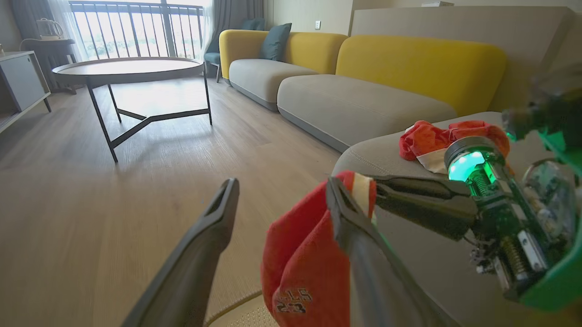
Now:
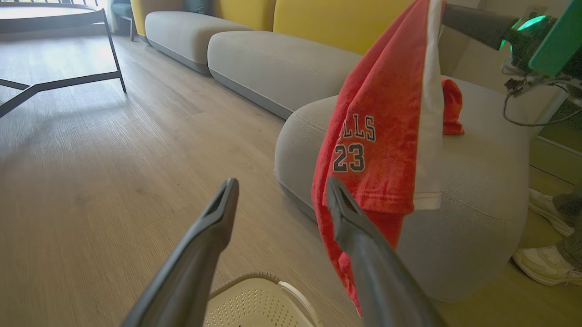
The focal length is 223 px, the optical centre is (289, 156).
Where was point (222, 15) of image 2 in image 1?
[291, 61]
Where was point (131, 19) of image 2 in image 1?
[218, 65]
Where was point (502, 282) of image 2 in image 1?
out of view
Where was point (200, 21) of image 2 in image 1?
[274, 67]
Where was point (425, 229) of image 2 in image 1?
[467, 263]
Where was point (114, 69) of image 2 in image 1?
[206, 106]
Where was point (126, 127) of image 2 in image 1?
[211, 152]
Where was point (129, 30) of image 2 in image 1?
[216, 73]
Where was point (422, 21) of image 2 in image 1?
moved
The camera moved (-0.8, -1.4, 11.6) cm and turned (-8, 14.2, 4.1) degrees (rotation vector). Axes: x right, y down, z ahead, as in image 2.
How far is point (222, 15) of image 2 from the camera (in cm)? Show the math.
Same point in image 1: (291, 61)
Lens distortion: small
Without the rotation = (291, 61) rotated by (8, -14.2, -4.1) degrees = (224, 20)
Parallax in y = 20 - 15 = 5 px, too small to triangulate
Depth ~ 211.9 cm
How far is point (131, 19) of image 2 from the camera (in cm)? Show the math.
Same point in image 1: (218, 65)
Lens distortion: small
Without the rotation = (218, 65) rotated by (8, -14.2, -4.1) degrees = (132, 20)
Parallax in x = 132 - 131 = 1 px, too small to triangulate
Depth ~ 245.8 cm
